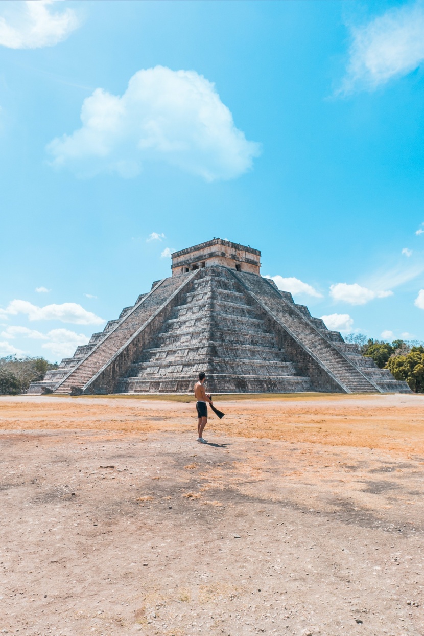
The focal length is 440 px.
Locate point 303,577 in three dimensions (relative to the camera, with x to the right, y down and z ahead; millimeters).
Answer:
(674, 1905, 3207)

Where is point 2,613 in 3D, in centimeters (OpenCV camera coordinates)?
(-133, 188, 278)

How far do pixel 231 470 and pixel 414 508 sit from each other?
259cm

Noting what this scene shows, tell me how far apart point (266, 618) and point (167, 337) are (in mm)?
28679

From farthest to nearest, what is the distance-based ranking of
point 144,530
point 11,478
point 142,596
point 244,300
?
1. point 244,300
2. point 11,478
3. point 144,530
4. point 142,596

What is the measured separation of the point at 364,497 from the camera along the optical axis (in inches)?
198

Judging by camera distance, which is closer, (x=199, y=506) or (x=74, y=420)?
(x=199, y=506)

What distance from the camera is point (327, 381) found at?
2789 cm

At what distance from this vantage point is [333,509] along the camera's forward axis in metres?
4.64

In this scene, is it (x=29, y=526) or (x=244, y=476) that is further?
(x=244, y=476)

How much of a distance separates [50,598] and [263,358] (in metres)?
26.3

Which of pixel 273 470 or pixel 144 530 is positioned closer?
pixel 144 530

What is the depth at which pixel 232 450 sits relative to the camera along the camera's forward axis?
26.1 ft

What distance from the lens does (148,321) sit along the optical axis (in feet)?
107

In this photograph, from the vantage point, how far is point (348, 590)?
3.04 m

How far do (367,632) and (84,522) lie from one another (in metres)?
2.78

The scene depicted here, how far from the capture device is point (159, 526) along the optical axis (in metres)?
4.21

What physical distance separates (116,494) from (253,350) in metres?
23.8

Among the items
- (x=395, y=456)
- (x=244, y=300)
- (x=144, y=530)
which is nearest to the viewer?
(x=144, y=530)

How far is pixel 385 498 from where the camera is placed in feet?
16.4

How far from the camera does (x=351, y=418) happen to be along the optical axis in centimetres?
1320

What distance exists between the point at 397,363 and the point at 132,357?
2553cm

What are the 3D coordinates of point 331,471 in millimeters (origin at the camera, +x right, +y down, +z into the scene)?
(1740, 2222, 6340)
